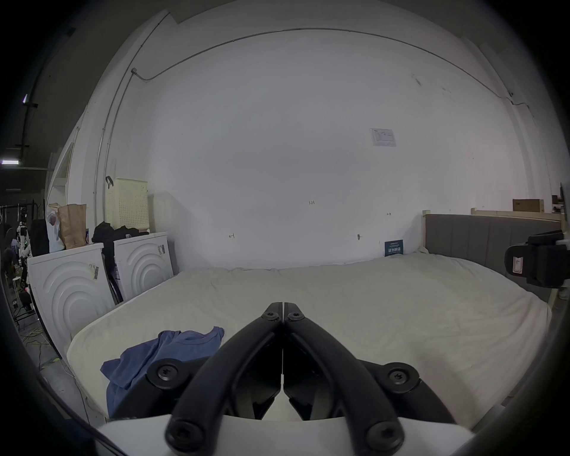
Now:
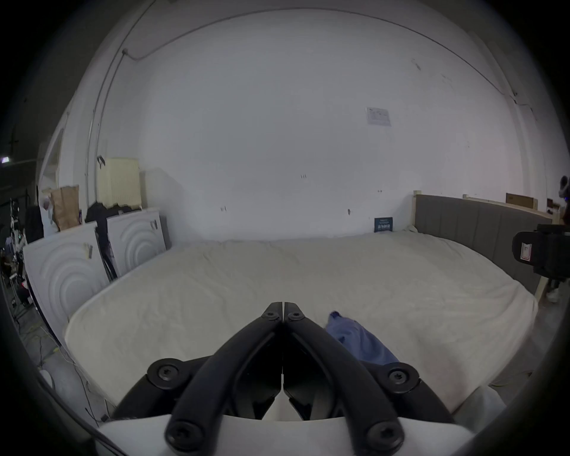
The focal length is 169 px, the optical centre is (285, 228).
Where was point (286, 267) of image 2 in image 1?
[295, 297]
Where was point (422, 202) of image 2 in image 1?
[432, 221]
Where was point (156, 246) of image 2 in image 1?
[163, 272]
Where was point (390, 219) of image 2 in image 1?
[400, 242]
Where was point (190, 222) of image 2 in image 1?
[198, 248]
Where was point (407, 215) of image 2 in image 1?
[417, 236]
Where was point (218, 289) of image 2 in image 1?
[225, 320]
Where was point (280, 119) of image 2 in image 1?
[287, 145]
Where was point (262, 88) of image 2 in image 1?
[267, 114]
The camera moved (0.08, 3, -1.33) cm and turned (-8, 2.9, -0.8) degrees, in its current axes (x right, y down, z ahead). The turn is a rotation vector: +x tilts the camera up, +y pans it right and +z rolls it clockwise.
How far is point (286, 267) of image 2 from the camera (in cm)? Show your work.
Match in image 1: (295, 297)
Lens distortion: small
Without the rotation = (295, 297) rotated by (8, -2.9, 0.8) degrees = (285, 271)
Disparity in y = 271 - 267 = 4 px, too small to triangulate
Depth ≈ 76.4 cm
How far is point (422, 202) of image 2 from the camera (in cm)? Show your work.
Match in image 1: (432, 221)
Lens distortion: too large to triangulate
Depth ≈ 100.2 cm
